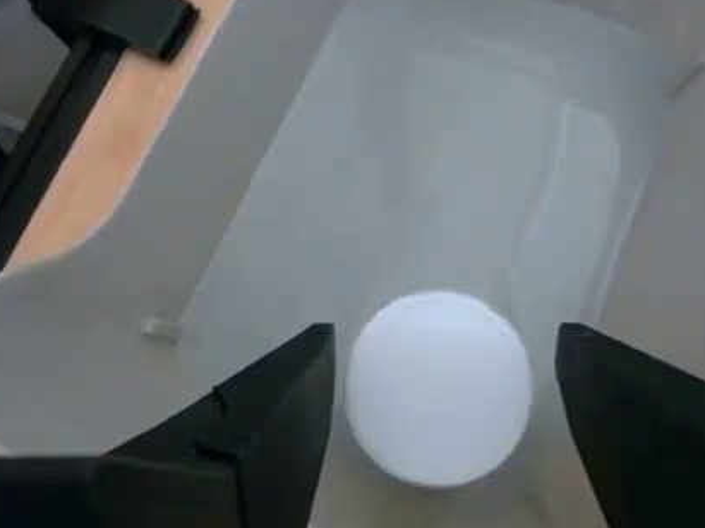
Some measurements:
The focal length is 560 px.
[request] Please report the distance between the lens and the bottle seen at [439, 388].
A. 0.052 m
B. 0.098 m
[reply] B. 0.098 m
[request] Please report the distance between the lens and the basket seen at [268, 230].
A. 0.320 m
B. 0.112 m
C. 0.190 m
D. 0.067 m
[reply] C. 0.190 m
[request] Please report the distance between the lens and pixel [318, 419].
A. 0.092 m
B. 0.185 m
[reply] A. 0.092 m
[request] Please report the distance between the lens and pixel [493, 78].
A. 0.354 m
B. 0.196 m
C. 0.109 m
D. 0.636 m
[reply] B. 0.196 m
